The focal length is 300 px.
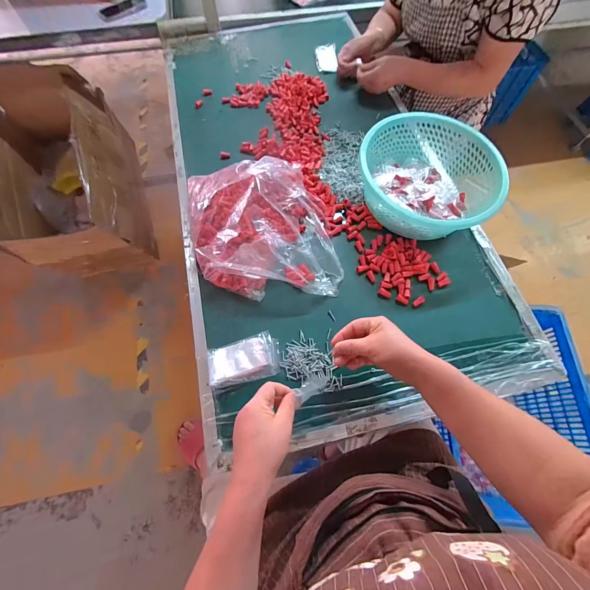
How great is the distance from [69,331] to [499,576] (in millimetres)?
1647

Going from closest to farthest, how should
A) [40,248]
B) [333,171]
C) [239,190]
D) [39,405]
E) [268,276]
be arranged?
1. [268,276]
2. [239,190]
3. [333,171]
4. [40,248]
5. [39,405]

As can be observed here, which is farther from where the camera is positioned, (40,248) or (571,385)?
(40,248)

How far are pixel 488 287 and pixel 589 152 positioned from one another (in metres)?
2.00

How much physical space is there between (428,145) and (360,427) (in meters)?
0.61

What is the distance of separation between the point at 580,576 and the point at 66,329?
1684 millimetres

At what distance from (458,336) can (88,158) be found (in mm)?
1260

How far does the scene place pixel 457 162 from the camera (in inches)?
25.57

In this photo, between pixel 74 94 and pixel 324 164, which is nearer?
pixel 324 164

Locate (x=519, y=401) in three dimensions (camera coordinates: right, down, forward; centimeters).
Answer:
(84.8, 40.3, 114.4)

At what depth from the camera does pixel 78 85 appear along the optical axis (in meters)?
1.10

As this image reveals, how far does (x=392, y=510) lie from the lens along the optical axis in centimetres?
33.4

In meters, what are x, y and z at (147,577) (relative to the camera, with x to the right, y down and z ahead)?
(-0.501, 0.962, 1.030)

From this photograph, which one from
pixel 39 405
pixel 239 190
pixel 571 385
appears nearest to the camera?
pixel 239 190

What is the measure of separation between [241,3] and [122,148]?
710 mm

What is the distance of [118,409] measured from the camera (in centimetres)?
136.0

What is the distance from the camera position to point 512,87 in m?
1.73

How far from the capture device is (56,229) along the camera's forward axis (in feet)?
4.18

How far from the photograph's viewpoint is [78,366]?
4.466 feet

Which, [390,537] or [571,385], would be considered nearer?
[390,537]

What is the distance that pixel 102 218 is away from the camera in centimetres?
102.7

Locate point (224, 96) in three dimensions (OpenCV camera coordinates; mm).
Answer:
(-191, -535, 817)

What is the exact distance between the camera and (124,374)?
1422 millimetres
